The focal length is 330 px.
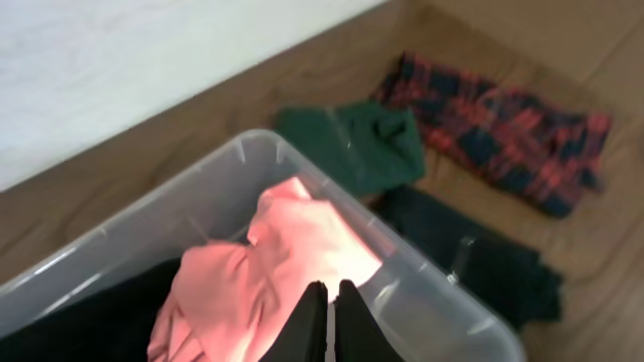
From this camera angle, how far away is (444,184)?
0.45 meters

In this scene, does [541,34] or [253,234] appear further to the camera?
[541,34]

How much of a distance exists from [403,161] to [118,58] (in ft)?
1.19

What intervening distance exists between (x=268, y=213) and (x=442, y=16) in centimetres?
65.3

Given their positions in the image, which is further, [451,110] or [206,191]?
[451,110]

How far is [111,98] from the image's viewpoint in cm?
40.1

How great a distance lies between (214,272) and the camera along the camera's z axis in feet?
0.92

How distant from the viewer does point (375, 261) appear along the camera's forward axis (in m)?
0.26

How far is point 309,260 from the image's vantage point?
9.87 inches

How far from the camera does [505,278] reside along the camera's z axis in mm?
352

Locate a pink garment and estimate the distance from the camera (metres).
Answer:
(273, 282), 0.249 metres

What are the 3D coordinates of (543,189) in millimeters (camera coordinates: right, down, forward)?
(287, 10, 423)

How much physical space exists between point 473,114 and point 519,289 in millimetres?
253

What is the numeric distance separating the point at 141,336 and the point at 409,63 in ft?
1.66

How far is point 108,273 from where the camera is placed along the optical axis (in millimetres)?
253

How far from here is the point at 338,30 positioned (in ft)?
2.10

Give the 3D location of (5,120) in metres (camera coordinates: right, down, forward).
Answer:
(-0.325, -0.063, 0.330)

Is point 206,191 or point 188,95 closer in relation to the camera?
point 206,191
